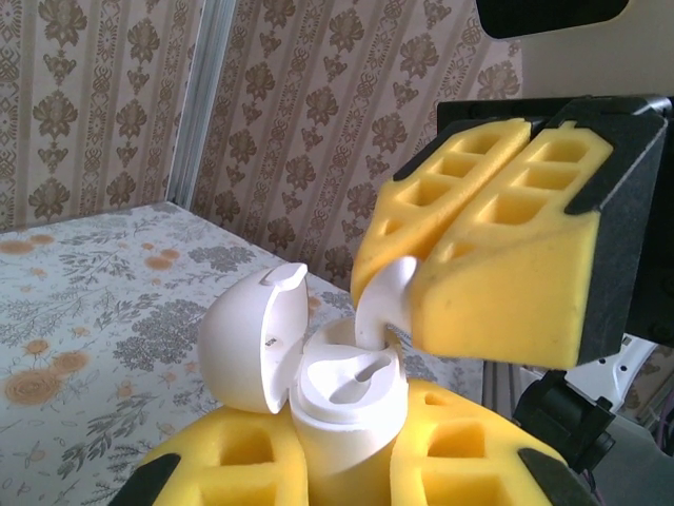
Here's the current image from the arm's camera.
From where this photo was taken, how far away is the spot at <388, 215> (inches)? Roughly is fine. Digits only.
4
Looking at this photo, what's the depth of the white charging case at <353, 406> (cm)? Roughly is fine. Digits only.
6
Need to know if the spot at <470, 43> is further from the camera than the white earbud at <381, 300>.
Yes.
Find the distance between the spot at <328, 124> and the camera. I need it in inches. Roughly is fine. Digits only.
31
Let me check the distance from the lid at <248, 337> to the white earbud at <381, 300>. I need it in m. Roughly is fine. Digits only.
0.03
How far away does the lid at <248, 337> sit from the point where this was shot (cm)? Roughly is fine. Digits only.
6
